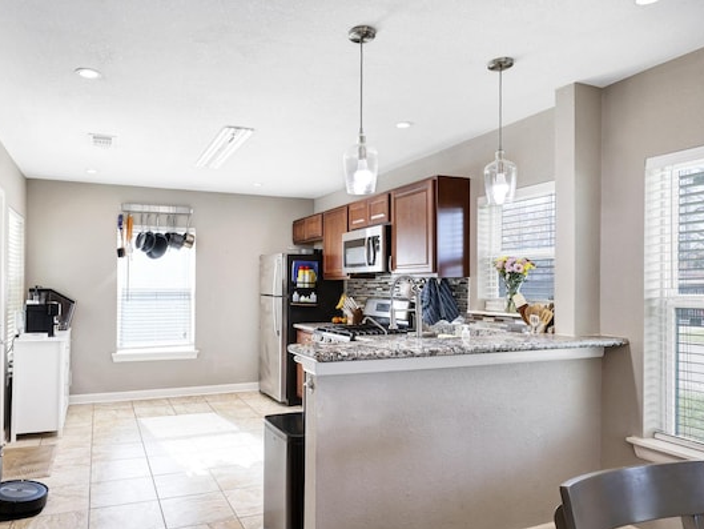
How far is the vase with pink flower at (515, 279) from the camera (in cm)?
318.0
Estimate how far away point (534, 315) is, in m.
2.96
